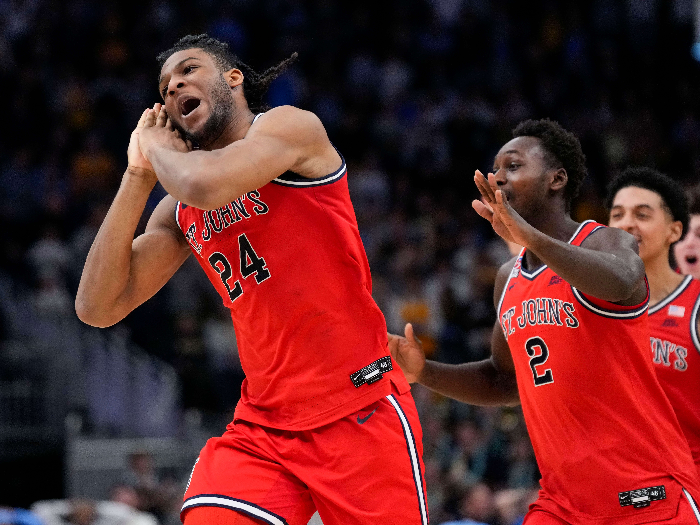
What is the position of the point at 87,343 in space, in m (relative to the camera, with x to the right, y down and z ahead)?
(-3.38, 1.05, 24.25)

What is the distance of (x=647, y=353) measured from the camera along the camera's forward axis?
301 inches

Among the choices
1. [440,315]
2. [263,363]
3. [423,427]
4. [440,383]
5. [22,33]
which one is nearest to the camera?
[263,363]

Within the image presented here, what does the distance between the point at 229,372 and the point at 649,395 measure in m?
16.9

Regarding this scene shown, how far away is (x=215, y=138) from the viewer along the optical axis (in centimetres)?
775

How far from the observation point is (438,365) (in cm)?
914

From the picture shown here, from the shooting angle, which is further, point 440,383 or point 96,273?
point 440,383

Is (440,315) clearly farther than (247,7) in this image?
No

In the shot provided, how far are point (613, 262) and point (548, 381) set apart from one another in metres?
0.86

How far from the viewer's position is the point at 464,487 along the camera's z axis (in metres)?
19.1

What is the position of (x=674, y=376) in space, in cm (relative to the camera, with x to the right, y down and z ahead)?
(153, 54, 883)

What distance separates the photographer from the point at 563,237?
7.97 m

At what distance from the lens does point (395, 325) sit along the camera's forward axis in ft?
80.9

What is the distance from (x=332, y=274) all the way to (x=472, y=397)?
209 cm

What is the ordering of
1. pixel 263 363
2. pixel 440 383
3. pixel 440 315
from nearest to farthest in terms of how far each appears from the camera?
pixel 263 363, pixel 440 383, pixel 440 315

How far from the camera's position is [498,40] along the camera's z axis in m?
33.0

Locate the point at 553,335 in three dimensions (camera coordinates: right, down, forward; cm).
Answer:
(83, 30, 768)

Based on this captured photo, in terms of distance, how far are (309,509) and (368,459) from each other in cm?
42

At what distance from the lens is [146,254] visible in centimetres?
791

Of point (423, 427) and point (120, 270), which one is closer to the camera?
point (120, 270)

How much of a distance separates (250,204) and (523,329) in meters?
1.38

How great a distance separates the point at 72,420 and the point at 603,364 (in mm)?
16305

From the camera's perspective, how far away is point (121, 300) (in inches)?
306
